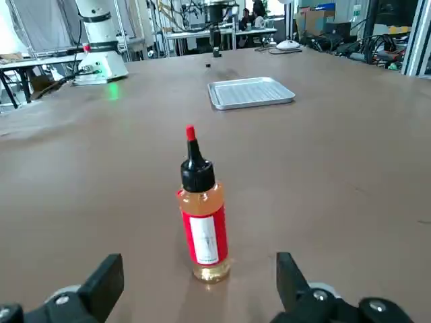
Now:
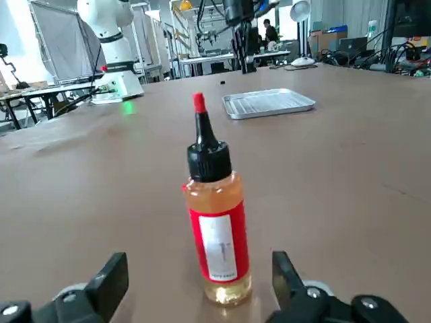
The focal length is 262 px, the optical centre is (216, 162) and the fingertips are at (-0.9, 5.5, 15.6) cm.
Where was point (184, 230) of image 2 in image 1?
[174, 220]
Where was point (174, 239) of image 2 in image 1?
[166, 228]
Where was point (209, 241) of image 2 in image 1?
[197, 236]
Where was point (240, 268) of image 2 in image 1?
[220, 254]
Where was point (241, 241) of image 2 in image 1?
[222, 234]
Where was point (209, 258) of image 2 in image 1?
[197, 247]
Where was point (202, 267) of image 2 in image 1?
[191, 254]
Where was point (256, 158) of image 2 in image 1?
[237, 151]
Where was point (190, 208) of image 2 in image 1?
[182, 210]
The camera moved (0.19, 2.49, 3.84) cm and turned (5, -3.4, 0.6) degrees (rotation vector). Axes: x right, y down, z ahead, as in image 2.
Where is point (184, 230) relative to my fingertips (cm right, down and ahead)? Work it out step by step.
Same point in image 1: (174, 220)
Lens distortion: small
Without the rotation = (174, 220) rotated by (-5, 3.4, -0.6) degrees = (190, 244)
Parallax in y = 244 - 230 = 14 px
Pixels from centre = 244 - 162 = 82 px
Depth = (focal length * move down - pixels from centre * move ahead) / parallax = (262 * 2.49 - 82 * 3.84) / 14 = (652.38 - 314.88) / 14 = 337.5 / 14 = 24.1 cm
Right of the camera = (x - centre x) * depth / focal length = (184 - 216) * 24.1 / 262 = -2.9 cm
Down from the camera = (y - centre y) * depth / focal length = (230 - 162) * 24.1 / 262 = 6.3 cm
From the fingertips = (right, down, depth) - fingertips = (-2.9, 6.3, 24.1) - (-0.9, 5.5, 15.6) = (-2.0, 0.8, 8.5) cm
Between the fingers? no
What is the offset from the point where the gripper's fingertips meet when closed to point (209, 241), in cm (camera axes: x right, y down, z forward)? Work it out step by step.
Same point in image 1: (197, 236)
Lens distortion: small
Without the rotation = (197, 236) rotated by (-5, 3.4, -0.6) degrees = (213, 261)
Parallax in y = 261 - 241 = 20 px
Pixels from centre = 261 - 162 = 99 px
Depth = (focal length * move down - pixels from centre * move ahead) / parallax = (262 * 2.49 - 99 * 3.84) / 20 = (652.38 - 380.16) / 20 = 272.22 / 20 = 13.6 cm
Right of the camera = (x - centre x) * depth / focal length = (209 - 216) * 13.6 / 262 = -0.4 cm
Down from the camera = (y - centre y) * depth / focal length = (241 - 162) * 13.6 / 262 = 4.1 cm
From the fingertips = (right, down, depth) - fingertips = (-0.4, 4.1, 13.6) - (-0.9, 5.5, 15.6) = (0.5, -1.4, -2.0) cm
Between the fingers? maybe
